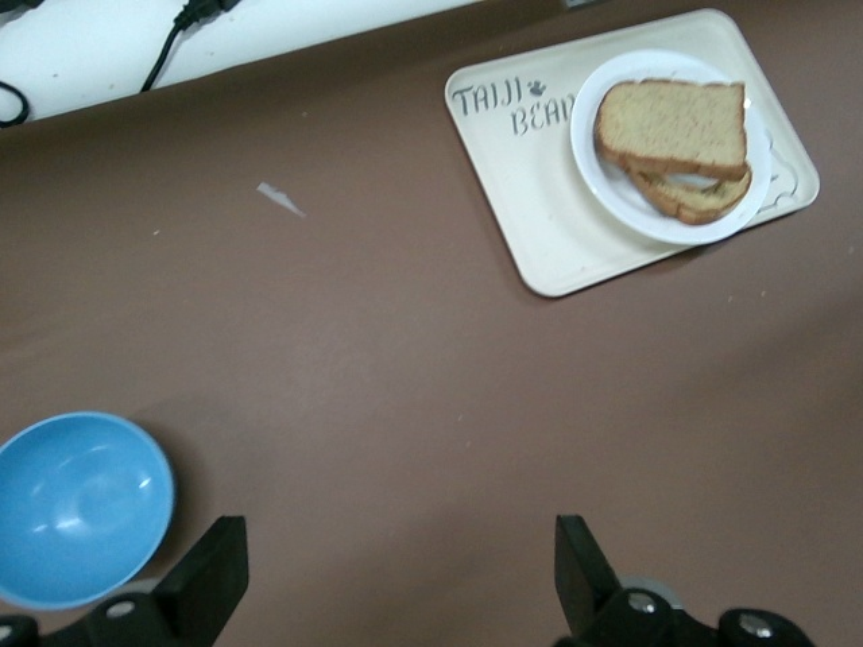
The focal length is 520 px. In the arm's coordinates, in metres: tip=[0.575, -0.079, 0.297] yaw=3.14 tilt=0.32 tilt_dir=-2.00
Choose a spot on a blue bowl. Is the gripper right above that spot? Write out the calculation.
Blue bowl: at (85, 479)
Spot straight below the gripper: (379, 469)
Gap right in the picture: about -0.231 m
Gap up in the picture: about -0.001 m
Picture right, in the arm's axes = (cos(yaw), sin(yaw)) = (cos(3.14), sin(3.14)) = (-1.000, 0.002)
Picture up, in the arm's axes = (-sin(yaw), cos(yaw)) = (-0.002, -1.000)
Move = gap right * picture right + gap up * picture up = -0.231 * (-1.000, 0.002) + (-0.001) * (-0.002, -1.000) = (0.231, 0.001) m
Target = tip + move = (0.575, -0.079) + (0.231, 0.001) = (0.806, -0.078) m
Length of the move = sqrt(0.231^2 + 0.001^2) = 0.231 m
Lined up (within 0.02 m)? 0.231 >= 0.02, so no
